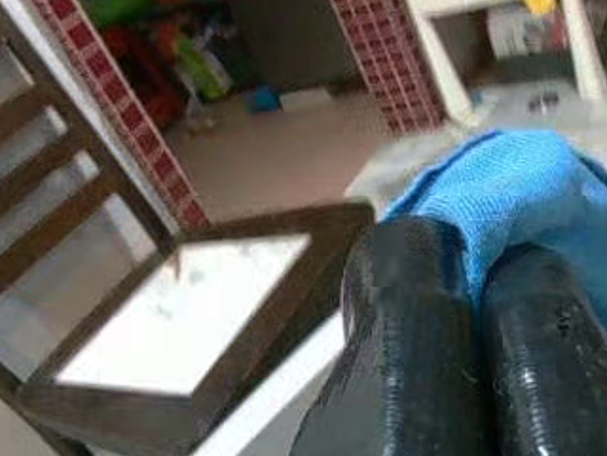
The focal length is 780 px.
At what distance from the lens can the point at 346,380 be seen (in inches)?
2.68

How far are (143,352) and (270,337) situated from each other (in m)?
0.189

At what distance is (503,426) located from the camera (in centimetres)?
6.2

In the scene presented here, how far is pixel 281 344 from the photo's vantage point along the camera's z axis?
0.843m

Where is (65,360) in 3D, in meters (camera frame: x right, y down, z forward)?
(-0.298, 0.168, 1.019)

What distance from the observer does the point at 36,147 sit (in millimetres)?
1171

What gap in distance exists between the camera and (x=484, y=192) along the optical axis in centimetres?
9.1

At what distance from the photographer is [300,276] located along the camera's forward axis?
92.3cm

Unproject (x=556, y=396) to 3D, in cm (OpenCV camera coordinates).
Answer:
(2.1, 1.4, 6.0)

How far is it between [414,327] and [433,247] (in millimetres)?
15

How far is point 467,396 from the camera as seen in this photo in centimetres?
6.3

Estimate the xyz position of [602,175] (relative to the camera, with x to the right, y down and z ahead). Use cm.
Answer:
(5.0, -0.9, 12.2)

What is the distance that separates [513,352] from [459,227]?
0.075 feet

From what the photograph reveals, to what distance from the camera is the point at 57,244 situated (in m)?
1.098

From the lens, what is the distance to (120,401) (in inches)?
35.03

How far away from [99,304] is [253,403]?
721mm
